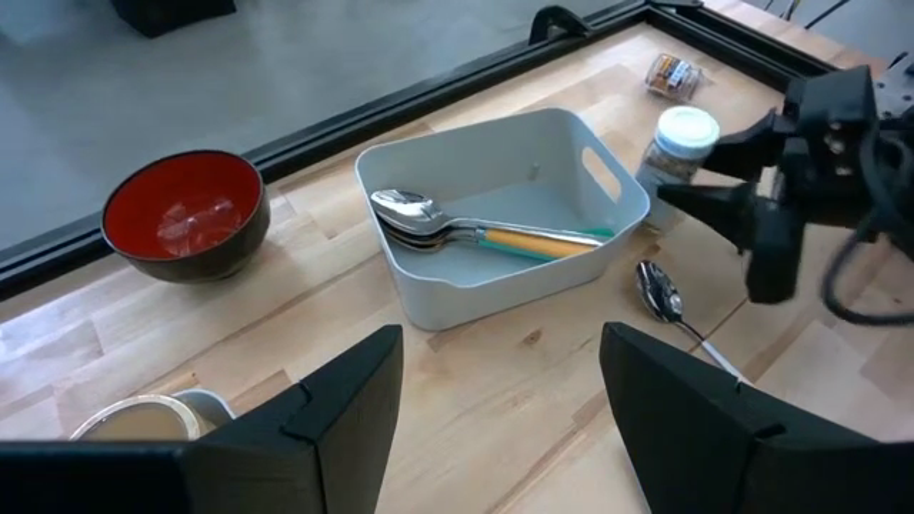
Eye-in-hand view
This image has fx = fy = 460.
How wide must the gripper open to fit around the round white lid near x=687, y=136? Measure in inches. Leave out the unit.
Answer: 1.7
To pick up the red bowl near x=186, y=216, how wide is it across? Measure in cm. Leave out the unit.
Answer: 11.6
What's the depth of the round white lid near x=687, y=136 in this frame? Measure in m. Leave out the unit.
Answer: 0.343
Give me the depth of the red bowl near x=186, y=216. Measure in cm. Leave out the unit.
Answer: 37.2
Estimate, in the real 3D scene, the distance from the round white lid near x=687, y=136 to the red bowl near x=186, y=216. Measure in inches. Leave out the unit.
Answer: 15.6
